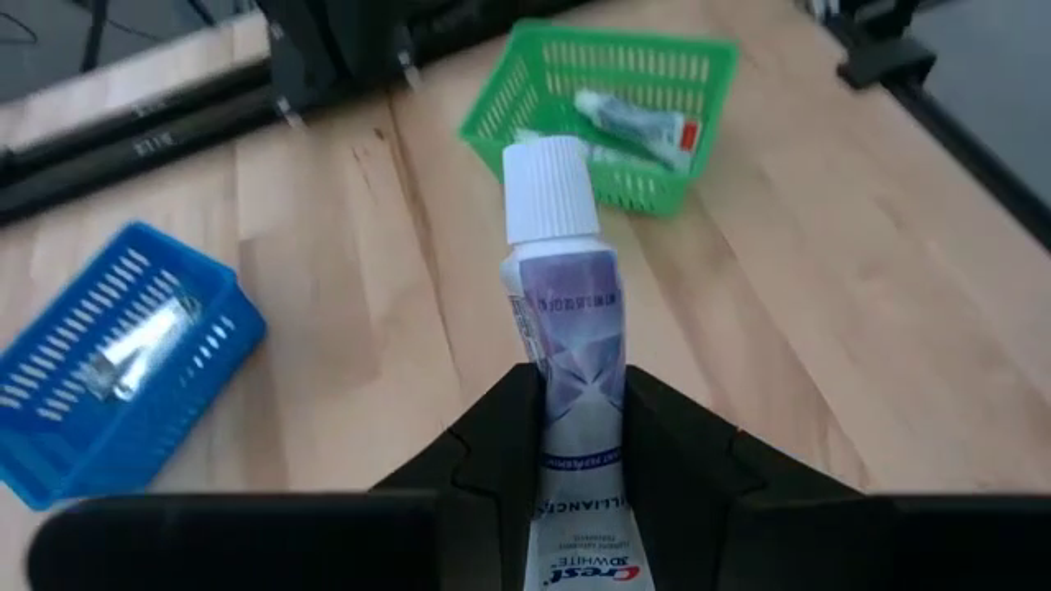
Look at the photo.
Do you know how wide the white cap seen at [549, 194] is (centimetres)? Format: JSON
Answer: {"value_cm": 1.5}
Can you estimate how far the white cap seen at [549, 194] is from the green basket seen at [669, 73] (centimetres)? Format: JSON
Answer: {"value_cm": 31.2}
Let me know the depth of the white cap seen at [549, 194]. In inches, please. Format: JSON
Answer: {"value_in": 3.6}
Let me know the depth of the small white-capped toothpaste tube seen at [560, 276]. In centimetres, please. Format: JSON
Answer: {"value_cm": 8.7}
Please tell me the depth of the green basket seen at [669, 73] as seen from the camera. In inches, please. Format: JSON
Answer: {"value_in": 14.0}
